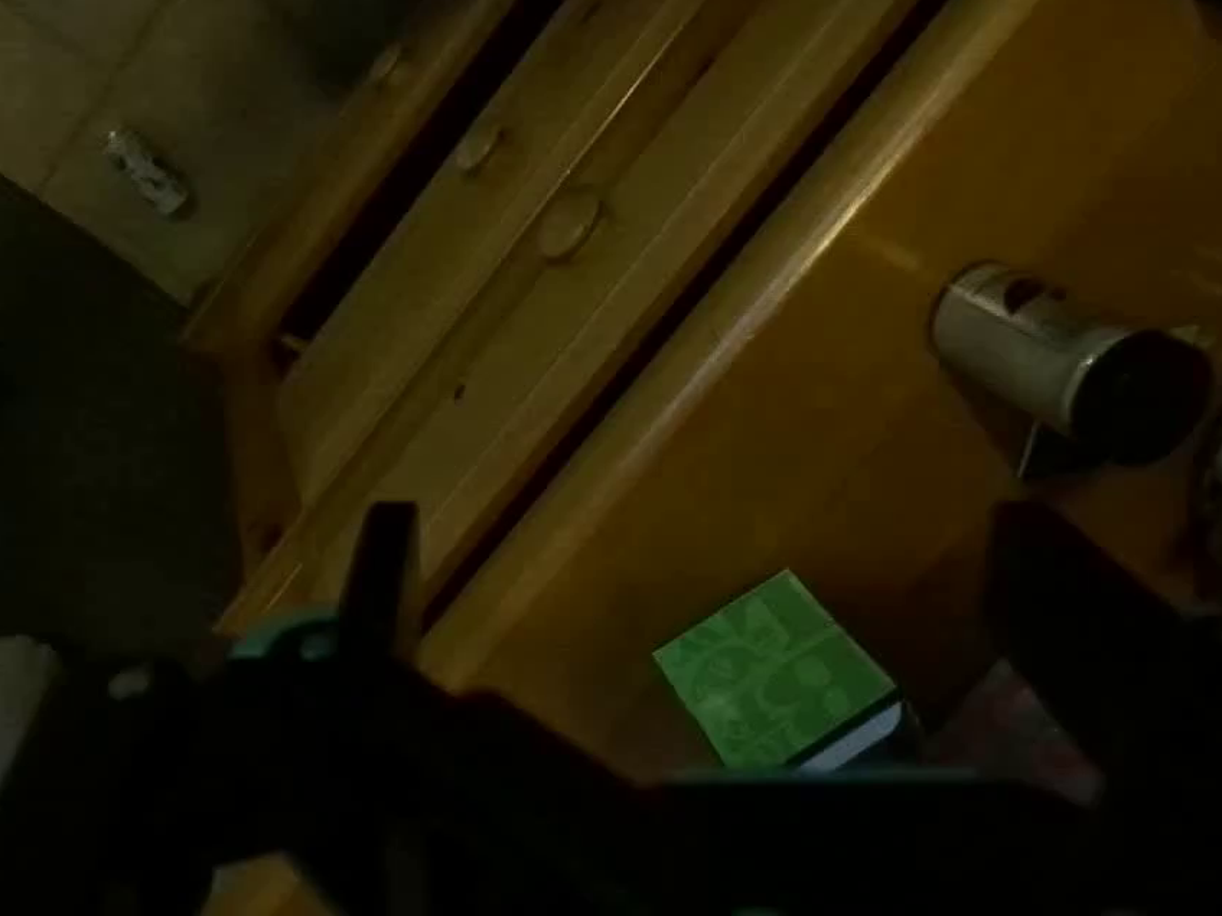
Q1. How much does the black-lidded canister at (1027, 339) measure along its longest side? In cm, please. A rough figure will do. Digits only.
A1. 10

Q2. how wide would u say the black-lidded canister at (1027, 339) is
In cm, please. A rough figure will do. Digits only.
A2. 4

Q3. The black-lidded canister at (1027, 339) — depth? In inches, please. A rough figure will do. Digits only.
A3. 15

